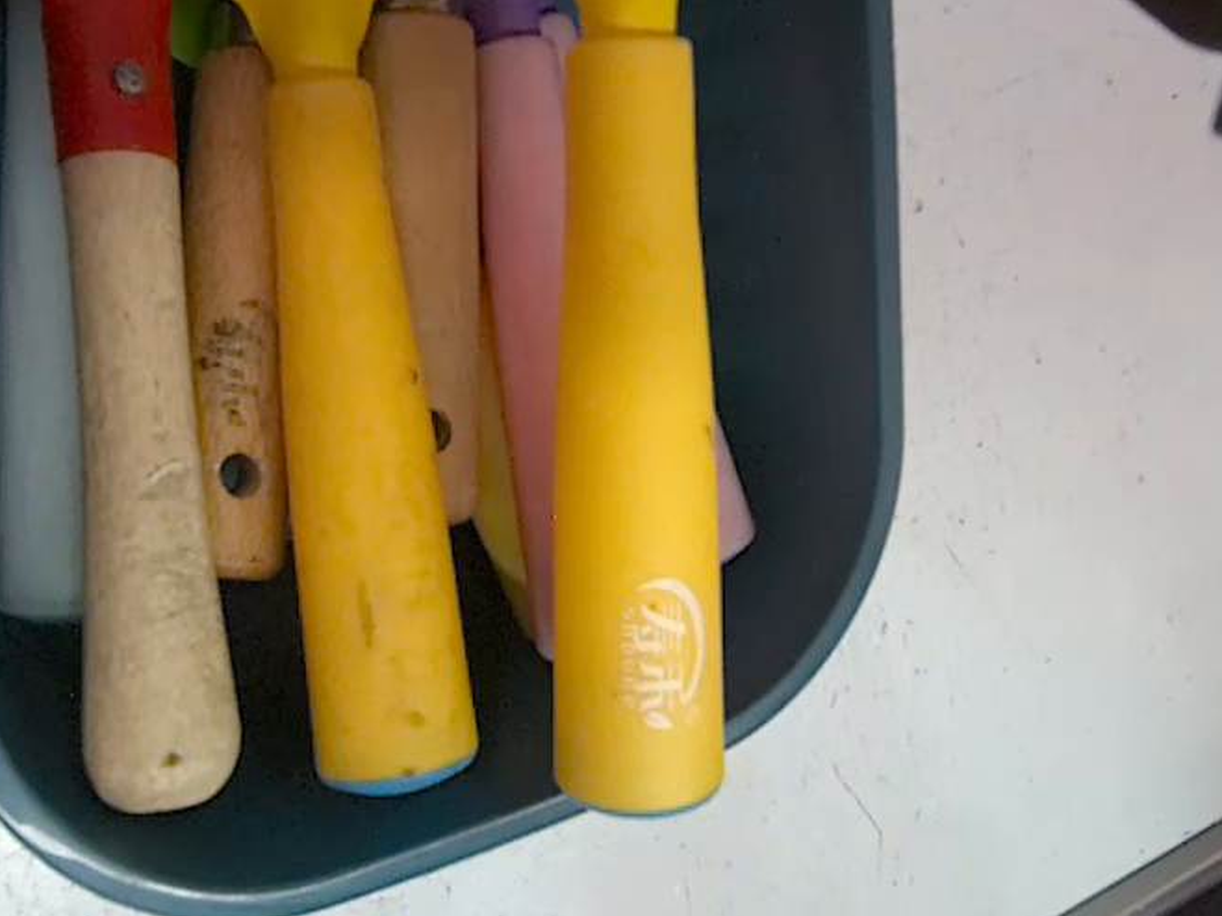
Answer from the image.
What's the actual width across the handle located at x=381, y=612? Give it in metres.
approximately 0.021m
The handle located at x=381, y=612 — depth? Give it in metres.
approximately 0.181m
